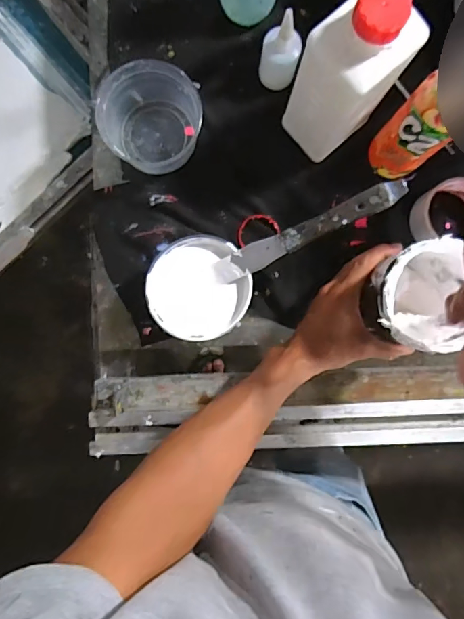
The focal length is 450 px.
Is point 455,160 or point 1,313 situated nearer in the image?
point 455,160

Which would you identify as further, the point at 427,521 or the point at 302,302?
the point at 427,521

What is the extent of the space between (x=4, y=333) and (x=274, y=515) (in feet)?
3.754

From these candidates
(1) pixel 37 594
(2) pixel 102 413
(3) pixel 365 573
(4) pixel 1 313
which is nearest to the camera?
(1) pixel 37 594

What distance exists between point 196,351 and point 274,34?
38.77 inches

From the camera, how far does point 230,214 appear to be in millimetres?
557

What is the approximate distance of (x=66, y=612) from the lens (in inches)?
10.03

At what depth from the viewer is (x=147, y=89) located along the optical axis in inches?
21.44

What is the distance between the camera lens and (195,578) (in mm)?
322

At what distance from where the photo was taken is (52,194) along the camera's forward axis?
0.647 metres

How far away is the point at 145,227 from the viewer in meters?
0.552

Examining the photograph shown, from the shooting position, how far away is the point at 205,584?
1.038 ft

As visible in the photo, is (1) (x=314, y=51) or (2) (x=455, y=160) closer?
(1) (x=314, y=51)

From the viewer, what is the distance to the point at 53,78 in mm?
661

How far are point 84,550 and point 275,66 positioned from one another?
0.501m

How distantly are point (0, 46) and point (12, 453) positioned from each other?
3.703 ft

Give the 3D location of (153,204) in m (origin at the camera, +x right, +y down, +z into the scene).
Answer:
(-0.095, -0.127, 0.548)

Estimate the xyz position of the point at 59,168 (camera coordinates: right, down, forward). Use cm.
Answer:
(-25.1, -20.4, 65.6)

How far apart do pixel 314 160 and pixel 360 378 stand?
27.4 centimetres

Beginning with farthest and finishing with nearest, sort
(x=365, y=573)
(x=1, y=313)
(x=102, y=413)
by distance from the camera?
(x=1, y=313) → (x=102, y=413) → (x=365, y=573)

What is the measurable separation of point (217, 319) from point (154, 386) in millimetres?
127

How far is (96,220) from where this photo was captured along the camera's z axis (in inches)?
22.29

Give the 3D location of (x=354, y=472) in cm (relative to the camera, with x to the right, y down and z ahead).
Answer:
(20.0, 26.5, 73.2)
